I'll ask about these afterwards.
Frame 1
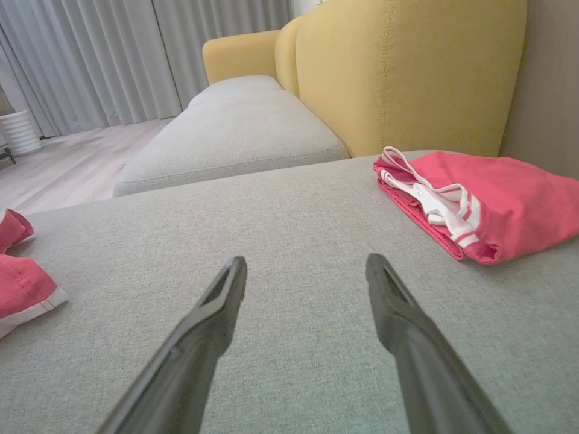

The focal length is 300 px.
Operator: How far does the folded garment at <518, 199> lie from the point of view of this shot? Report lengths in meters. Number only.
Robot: 0.25
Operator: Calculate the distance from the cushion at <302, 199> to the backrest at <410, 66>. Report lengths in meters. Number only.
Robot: 0.39
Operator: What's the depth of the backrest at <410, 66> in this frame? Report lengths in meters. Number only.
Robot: 0.56
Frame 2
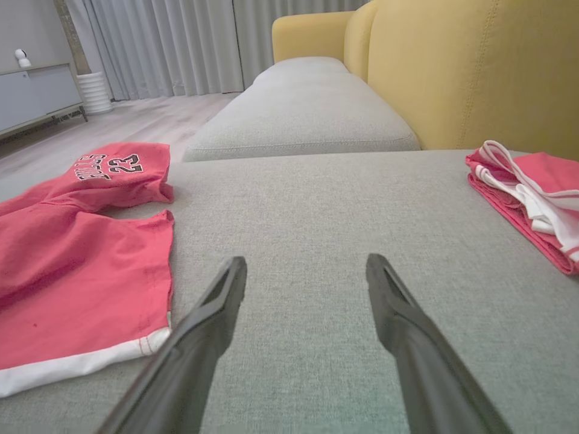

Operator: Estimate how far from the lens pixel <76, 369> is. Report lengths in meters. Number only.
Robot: 0.17
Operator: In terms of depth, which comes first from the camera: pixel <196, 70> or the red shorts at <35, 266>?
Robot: red shorts at <35, 266>
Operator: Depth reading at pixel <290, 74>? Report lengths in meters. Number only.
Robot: 1.49
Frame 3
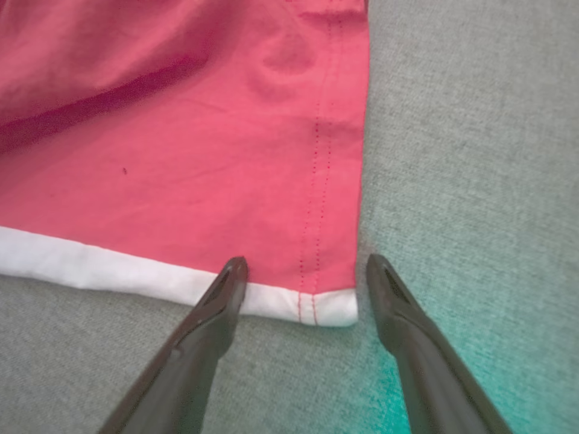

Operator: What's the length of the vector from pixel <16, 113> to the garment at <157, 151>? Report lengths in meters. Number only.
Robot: 0.06
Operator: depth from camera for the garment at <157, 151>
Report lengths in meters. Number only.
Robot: 0.13
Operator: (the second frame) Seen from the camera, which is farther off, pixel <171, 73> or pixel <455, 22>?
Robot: pixel <171, 73>
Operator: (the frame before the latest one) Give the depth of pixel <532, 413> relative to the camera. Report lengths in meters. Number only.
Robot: 0.14
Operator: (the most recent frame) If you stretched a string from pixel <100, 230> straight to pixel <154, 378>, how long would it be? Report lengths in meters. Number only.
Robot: 0.08
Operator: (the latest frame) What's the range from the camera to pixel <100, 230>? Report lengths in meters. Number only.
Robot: 0.12
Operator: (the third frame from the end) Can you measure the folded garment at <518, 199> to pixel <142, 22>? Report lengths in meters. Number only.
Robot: 4.06
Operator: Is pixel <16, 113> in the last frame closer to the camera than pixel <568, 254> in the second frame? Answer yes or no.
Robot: Yes.
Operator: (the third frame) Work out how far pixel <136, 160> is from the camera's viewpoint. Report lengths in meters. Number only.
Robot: 0.13
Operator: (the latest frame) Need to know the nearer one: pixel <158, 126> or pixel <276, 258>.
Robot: pixel <276, 258>
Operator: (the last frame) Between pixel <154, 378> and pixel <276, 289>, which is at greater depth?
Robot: pixel <276, 289>
